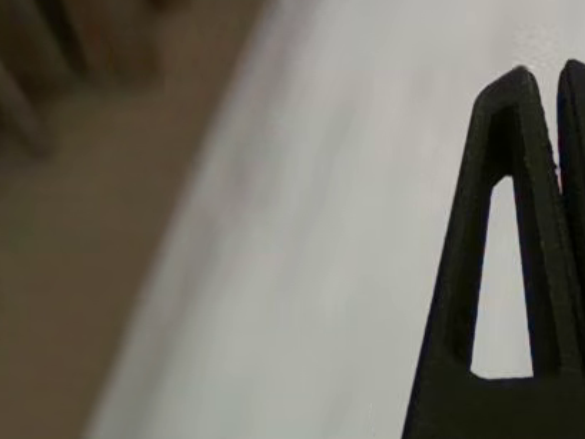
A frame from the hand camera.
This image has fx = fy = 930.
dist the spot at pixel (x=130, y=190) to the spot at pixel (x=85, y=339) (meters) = 0.27
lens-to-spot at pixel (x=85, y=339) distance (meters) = 1.50
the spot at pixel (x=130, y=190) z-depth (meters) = 1.64
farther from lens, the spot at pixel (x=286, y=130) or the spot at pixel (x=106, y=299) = spot at pixel (x=106, y=299)
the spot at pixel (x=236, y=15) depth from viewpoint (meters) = 1.85
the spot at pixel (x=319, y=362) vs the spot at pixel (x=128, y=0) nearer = spot at pixel (x=319, y=362)
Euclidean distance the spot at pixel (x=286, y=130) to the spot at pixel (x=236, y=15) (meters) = 1.07
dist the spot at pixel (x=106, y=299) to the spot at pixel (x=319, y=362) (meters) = 0.88
